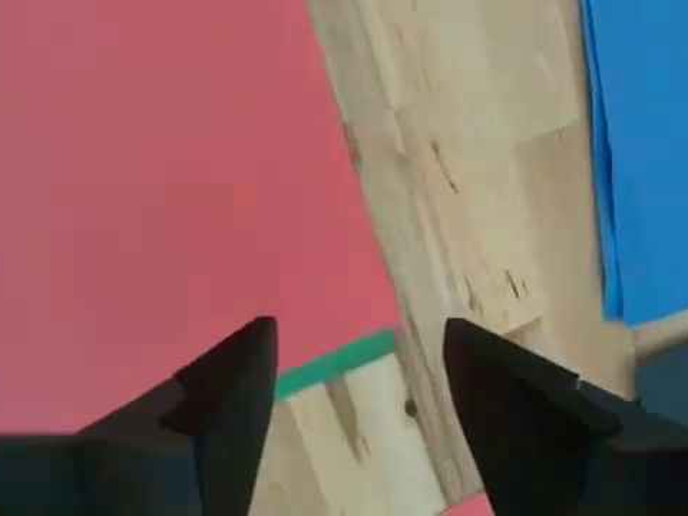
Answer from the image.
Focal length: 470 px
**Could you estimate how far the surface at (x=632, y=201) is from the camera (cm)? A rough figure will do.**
It's roughly 24 cm from the lens.

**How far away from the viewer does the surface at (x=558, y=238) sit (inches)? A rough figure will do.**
Around 9 in.

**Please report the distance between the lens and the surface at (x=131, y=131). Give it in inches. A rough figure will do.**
About 7 in.

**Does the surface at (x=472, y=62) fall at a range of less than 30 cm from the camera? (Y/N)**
Y

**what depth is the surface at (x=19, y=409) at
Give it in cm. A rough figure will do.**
Its depth is about 16 cm.

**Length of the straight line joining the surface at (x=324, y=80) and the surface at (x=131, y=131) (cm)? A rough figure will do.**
roughly 8 cm

